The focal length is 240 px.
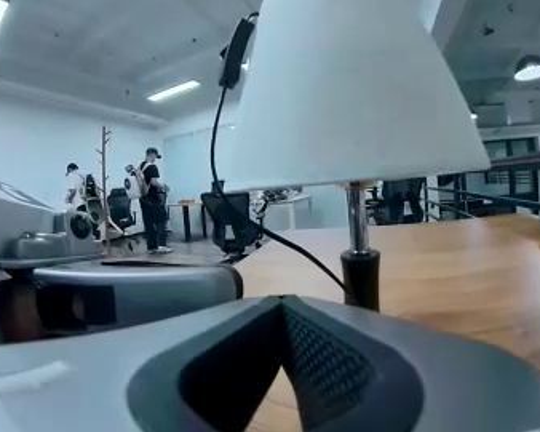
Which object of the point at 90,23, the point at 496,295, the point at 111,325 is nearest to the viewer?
the point at 111,325

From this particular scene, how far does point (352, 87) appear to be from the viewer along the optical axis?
104mm

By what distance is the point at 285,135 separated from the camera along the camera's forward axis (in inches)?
4.69

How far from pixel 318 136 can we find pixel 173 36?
4.582m

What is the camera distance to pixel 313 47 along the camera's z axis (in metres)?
0.112

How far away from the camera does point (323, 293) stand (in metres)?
0.435

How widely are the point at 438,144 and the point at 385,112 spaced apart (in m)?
0.030

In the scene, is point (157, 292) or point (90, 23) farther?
point (90, 23)

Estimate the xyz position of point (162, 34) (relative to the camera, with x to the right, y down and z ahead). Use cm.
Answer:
(-184.8, -291.6, 313.7)

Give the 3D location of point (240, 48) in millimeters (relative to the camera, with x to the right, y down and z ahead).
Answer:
(-25, -131, 163)

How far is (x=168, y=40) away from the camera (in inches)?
131.78

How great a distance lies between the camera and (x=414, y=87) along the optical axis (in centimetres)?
9.9

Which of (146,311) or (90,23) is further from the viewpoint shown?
(90,23)

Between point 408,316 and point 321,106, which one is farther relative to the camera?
point 408,316

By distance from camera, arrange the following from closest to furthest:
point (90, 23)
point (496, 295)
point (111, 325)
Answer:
1. point (111, 325)
2. point (496, 295)
3. point (90, 23)

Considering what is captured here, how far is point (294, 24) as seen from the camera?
11.9cm

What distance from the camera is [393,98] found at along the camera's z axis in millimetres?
99

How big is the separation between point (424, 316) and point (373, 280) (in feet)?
0.612

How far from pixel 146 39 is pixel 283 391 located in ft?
15.713

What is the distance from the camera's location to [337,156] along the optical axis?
0.344 ft

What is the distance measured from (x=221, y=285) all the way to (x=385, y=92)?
123 mm

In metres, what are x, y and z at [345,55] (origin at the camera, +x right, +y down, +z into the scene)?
(0.040, -0.083, 0.105)
